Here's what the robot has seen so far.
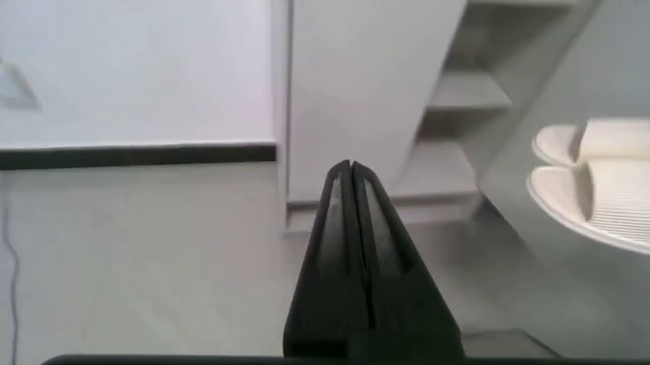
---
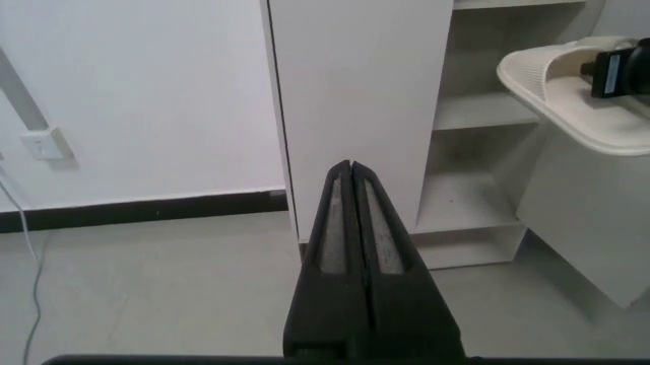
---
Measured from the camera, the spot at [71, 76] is 605 millimetres away.
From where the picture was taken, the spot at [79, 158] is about 694 millimetres away.
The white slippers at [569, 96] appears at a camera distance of 307 millimetres.
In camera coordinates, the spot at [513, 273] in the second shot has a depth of 664 millimetres.
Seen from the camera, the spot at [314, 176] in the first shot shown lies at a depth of 583 millimetres.
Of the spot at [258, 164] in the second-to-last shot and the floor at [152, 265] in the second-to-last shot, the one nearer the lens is the floor at [152, 265] in the second-to-last shot.
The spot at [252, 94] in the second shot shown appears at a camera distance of 649 millimetres.
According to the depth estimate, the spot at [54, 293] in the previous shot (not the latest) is 603 millimetres from the camera.
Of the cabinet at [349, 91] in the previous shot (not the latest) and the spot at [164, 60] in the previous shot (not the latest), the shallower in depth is the cabinet at [349, 91] in the previous shot (not the latest).
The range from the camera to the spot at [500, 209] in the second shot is 624 millimetres.
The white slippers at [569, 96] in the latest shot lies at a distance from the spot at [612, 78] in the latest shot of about 38 millimetres.
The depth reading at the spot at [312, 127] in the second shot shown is 450 millimetres.
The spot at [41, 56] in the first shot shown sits 577 millimetres from the camera.
